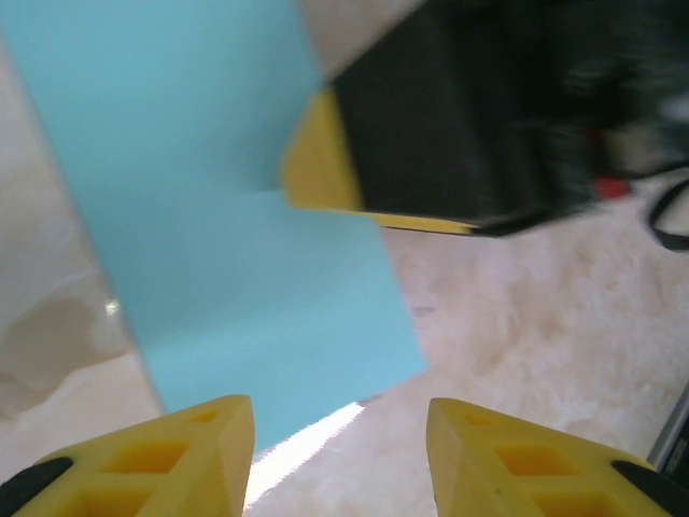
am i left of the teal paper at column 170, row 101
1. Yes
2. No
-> 2.
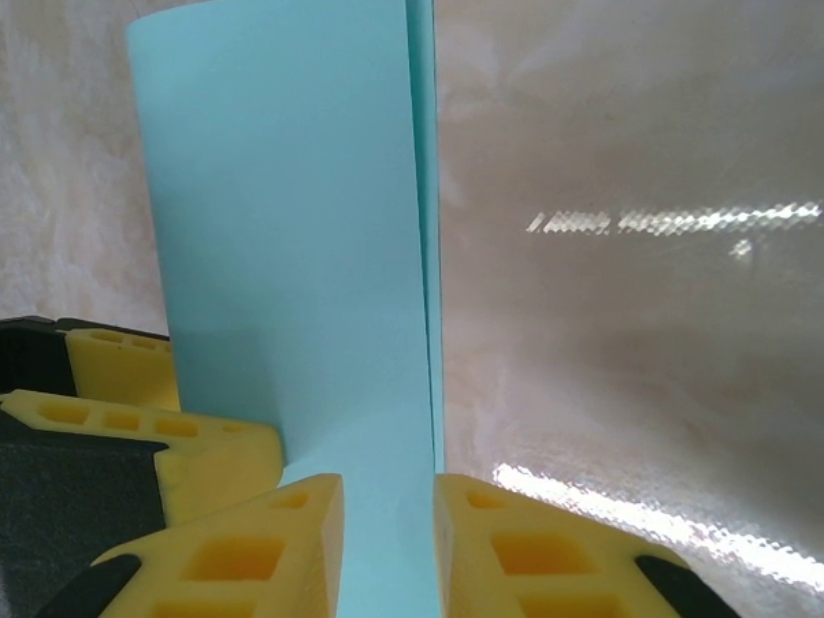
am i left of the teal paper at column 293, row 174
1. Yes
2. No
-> 2.
